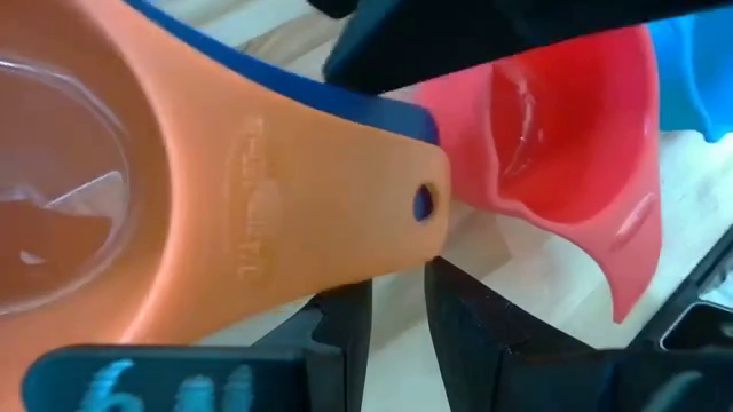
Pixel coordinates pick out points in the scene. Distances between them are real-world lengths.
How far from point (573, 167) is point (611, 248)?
0.032 metres

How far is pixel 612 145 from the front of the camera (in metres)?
0.128

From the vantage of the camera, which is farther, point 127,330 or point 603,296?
point 603,296

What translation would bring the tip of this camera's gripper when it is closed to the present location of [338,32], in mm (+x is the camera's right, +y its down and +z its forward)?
(-20, -78, 13)

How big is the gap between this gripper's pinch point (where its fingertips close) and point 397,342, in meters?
0.050

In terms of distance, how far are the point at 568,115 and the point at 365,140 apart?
107 millimetres

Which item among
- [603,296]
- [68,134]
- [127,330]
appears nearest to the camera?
[127,330]

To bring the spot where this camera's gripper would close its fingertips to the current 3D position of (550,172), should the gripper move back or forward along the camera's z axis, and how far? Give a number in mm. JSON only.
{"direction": "forward", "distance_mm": 31}

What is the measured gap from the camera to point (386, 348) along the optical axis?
0.145 meters

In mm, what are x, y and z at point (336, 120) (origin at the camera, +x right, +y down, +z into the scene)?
(-6, -16, 69)

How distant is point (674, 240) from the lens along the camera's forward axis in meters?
0.222

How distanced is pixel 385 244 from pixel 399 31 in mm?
42

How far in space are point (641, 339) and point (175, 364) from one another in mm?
257

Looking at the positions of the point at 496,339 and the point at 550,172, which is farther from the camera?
the point at 550,172

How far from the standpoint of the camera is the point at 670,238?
220 mm

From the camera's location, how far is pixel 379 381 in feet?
0.475

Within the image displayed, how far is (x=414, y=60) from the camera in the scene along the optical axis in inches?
2.74

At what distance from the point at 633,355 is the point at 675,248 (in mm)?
247

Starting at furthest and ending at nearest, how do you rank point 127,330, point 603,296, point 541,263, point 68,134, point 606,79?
point 603,296 → point 541,263 → point 606,79 → point 68,134 → point 127,330

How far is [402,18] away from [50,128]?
0.092m

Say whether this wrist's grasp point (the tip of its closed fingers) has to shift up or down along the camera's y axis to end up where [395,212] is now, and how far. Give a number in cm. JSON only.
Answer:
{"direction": "up", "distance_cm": 1.8}

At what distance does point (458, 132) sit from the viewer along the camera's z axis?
10.0 cm

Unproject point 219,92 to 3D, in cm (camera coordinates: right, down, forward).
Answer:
(-2.3, -1.8, 5.8)

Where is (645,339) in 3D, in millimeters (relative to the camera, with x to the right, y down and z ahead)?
(160, 75, 212)

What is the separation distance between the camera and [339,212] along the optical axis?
0.072m

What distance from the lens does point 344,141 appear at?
0.070m

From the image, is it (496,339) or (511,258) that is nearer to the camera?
(496,339)
